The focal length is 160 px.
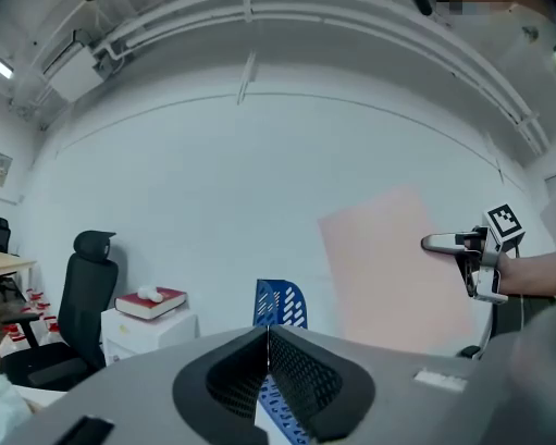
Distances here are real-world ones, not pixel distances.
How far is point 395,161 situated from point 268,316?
41.92 inches

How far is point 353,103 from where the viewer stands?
94.9cm

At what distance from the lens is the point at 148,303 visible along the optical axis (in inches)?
17.75

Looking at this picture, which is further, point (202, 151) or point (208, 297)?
point (202, 151)

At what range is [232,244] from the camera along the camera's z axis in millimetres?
745

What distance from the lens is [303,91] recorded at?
96.2 centimetres

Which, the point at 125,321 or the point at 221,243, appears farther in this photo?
the point at 221,243

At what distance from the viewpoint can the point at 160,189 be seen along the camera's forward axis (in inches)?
32.22

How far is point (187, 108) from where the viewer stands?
967mm

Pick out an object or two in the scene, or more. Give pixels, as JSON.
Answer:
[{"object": "folder", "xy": [396, 273]}]

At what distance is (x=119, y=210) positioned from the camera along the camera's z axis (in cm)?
79.8

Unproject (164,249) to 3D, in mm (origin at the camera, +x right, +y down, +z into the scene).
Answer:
(-589, 132, 739)

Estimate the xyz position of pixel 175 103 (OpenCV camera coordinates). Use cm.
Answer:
(-75.1, -92.3, 98.8)

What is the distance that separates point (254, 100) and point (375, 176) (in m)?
0.882

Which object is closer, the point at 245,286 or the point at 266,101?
the point at 245,286

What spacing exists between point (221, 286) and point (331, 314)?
532 mm

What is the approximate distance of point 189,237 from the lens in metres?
0.753

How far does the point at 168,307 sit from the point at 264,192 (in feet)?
2.216
